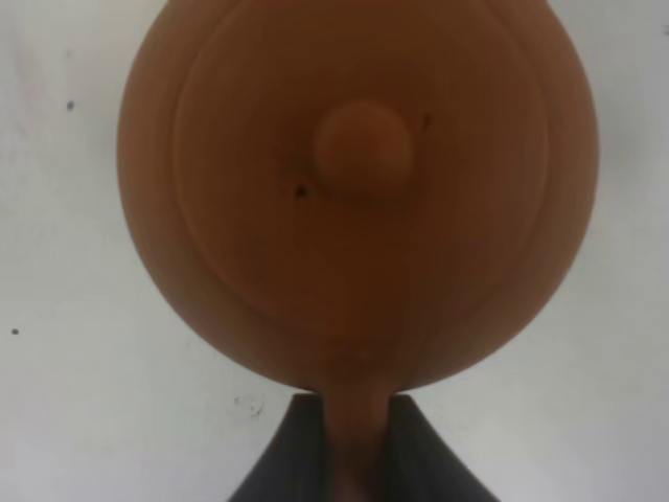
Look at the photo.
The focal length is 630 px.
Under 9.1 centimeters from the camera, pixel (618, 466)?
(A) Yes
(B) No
(B)
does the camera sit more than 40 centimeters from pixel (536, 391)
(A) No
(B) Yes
(A)
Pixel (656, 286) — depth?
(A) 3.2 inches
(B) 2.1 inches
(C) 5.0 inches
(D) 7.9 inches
(D)
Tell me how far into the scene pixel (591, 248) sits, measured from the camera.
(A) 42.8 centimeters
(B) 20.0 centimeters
(B)
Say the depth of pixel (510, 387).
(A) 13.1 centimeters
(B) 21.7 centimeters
(B)
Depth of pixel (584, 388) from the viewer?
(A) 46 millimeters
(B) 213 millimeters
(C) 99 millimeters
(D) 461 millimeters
(B)
